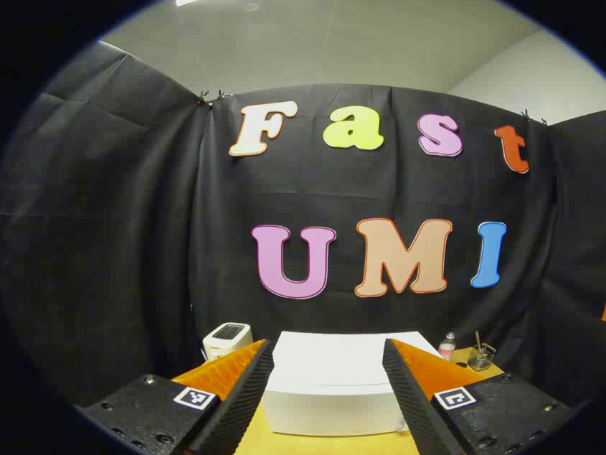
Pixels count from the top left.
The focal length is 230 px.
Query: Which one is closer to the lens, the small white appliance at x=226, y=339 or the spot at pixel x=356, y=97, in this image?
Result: The closer one is the small white appliance at x=226, y=339.
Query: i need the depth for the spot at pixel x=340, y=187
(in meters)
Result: 0.787 m or so.
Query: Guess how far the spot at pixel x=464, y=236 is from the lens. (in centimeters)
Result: Maybe 68.7 cm.
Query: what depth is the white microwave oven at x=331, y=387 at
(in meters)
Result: It's roughly 0.326 m from the lens.
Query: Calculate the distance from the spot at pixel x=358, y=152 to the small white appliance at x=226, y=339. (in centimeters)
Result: Around 90.1 cm, point to point.
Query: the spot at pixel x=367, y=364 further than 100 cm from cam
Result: Nope
